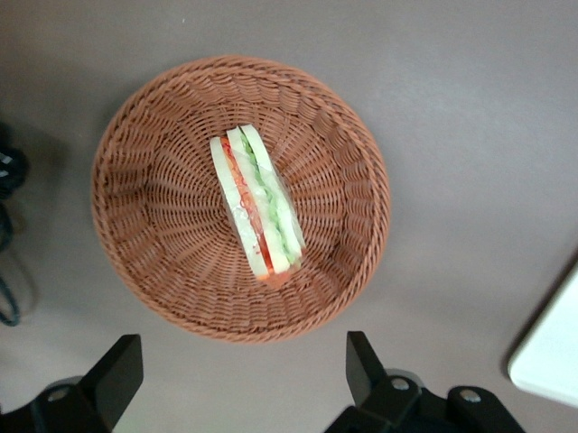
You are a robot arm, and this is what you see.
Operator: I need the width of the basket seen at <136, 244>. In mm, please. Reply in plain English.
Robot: To fit around the basket seen at <136, 244>, the fingers should spread 289 mm.
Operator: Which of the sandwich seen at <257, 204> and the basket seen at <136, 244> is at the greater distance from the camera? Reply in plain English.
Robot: As for the sandwich seen at <257, 204> and the basket seen at <136, 244>, the farther away is the basket.
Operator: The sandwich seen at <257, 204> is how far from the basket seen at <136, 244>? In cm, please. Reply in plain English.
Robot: A string stretched from the basket seen at <136, 244> to the sandwich seen at <257, 204> would measure 16.8 cm.
